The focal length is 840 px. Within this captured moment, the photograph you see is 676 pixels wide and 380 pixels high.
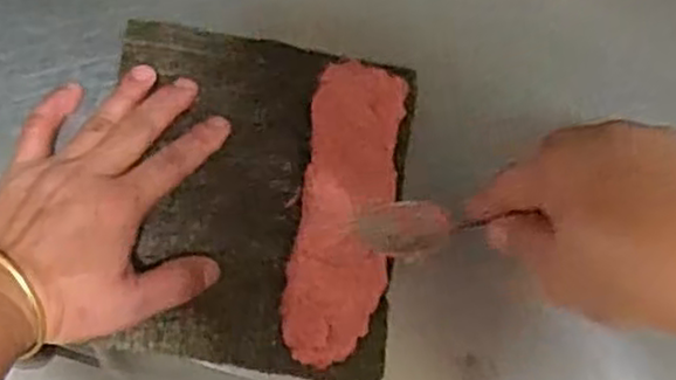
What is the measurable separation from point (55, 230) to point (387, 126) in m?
0.208

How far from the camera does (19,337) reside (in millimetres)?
413

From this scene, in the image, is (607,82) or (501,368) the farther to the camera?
(607,82)

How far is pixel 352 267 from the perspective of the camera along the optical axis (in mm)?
487

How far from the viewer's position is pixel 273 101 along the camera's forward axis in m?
0.518

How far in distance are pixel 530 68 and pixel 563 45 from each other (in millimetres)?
29

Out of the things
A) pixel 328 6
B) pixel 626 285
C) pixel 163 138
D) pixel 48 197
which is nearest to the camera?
pixel 626 285

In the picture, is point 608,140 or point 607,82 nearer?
point 608,140

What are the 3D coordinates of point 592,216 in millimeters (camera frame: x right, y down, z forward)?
(105, 11, 362)

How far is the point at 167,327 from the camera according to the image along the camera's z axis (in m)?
0.476

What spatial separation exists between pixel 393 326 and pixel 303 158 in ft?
0.372

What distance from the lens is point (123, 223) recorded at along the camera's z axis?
44.9 cm

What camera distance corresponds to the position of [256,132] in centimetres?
51.0

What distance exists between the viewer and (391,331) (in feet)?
1.626

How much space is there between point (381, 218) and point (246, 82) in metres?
0.119

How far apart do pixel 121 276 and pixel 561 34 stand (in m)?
0.328

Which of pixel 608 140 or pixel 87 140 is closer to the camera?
pixel 608 140

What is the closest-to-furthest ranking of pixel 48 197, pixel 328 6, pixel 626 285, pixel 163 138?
pixel 626 285, pixel 48 197, pixel 163 138, pixel 328 6

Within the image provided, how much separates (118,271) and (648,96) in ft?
1.178

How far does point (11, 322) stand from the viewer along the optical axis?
16.21 inches

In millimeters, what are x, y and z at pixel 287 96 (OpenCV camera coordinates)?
(-32, -58, 520)

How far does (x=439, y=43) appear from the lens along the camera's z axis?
1.833 ft

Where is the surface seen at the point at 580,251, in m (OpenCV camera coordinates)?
(0.101, 0.026, 0.365)
